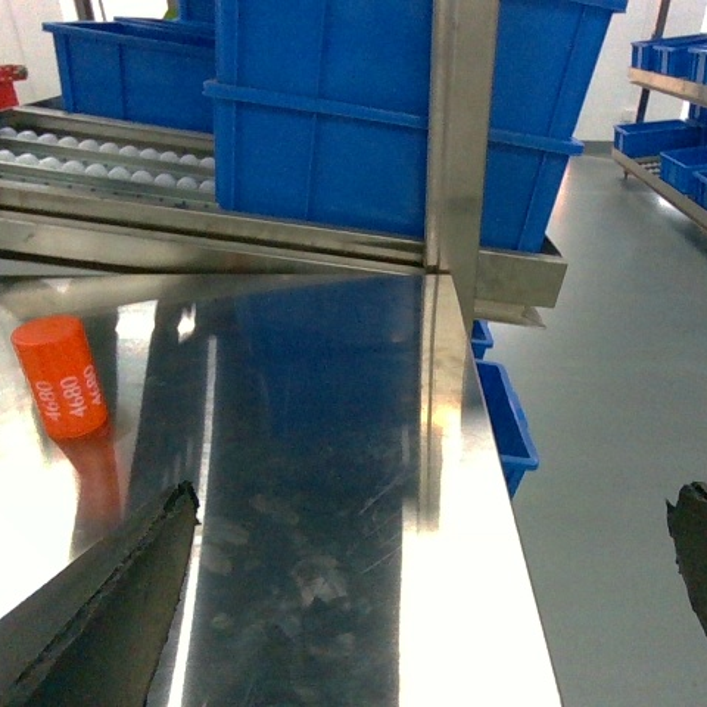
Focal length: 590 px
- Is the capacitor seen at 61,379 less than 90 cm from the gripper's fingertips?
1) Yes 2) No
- 1)
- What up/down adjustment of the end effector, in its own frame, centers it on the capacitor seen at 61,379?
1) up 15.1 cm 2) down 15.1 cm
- 2)
